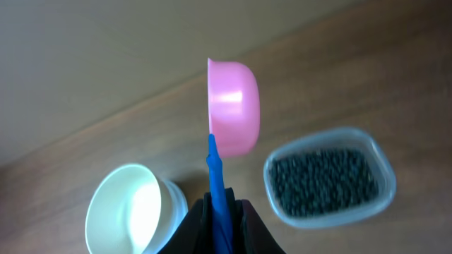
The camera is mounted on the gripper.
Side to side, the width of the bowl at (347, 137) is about 16.0 cm.
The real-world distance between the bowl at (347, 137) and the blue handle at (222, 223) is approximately 30.7 cm.
